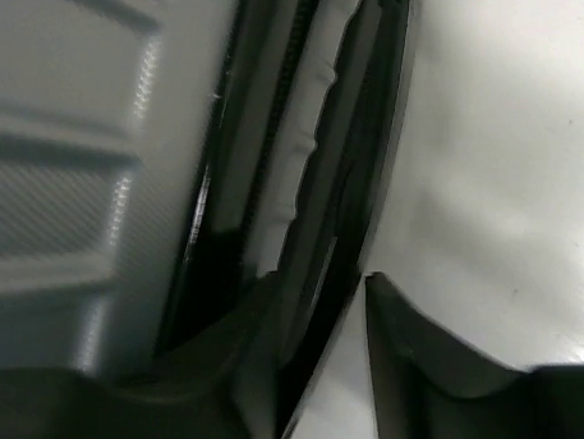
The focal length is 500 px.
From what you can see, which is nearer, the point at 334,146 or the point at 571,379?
the point at 571,379

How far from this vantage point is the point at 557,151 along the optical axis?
0.190m

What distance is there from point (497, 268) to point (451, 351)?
5.05 inches

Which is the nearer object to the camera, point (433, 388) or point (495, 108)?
point (433, 388)

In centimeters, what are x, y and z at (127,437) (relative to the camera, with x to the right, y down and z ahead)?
(-1.3, 1.8, 4.2)

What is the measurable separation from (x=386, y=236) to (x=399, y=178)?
0.026m

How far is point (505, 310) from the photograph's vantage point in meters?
0.197

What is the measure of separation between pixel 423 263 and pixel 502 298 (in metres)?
0.035

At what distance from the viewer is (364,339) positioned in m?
0.214

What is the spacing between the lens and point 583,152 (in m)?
0.187

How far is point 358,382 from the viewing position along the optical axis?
0.217 metres

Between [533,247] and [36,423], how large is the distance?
7.77 inches

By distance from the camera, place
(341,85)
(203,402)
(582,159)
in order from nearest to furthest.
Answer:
(203,402) → (341,85) → (582,159)

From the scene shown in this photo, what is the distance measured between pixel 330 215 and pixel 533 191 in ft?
0.317

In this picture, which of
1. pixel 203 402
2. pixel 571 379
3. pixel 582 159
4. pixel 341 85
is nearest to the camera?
pixel 571 379

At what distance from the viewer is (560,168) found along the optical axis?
19.0cm

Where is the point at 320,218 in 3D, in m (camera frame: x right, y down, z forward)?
(0.008, 0.000, 0.149)

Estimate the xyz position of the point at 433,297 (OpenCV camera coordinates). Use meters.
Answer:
(0.060, 0.033, 0.207)

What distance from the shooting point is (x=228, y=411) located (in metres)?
0.064

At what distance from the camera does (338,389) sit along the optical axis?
22.1 cm

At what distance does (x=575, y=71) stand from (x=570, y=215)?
58 mm

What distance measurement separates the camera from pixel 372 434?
0.214m

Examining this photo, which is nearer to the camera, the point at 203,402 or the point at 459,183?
the point at 203,402
